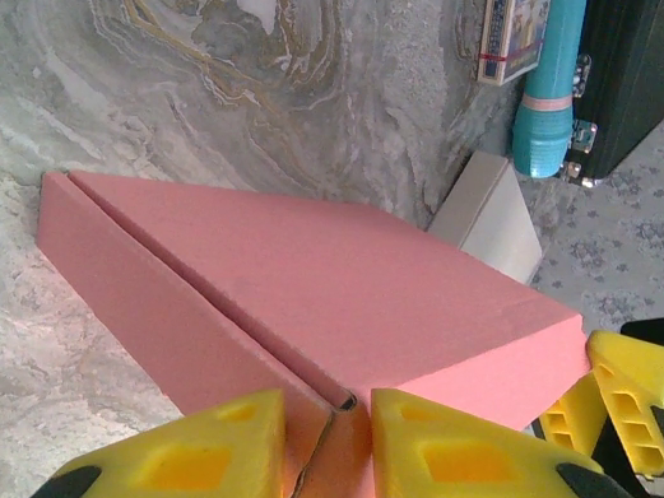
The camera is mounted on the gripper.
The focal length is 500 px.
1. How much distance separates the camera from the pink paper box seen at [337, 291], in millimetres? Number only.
143
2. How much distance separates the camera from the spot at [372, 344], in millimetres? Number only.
117
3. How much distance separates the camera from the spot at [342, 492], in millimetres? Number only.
92
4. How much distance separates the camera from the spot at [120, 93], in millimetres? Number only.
167
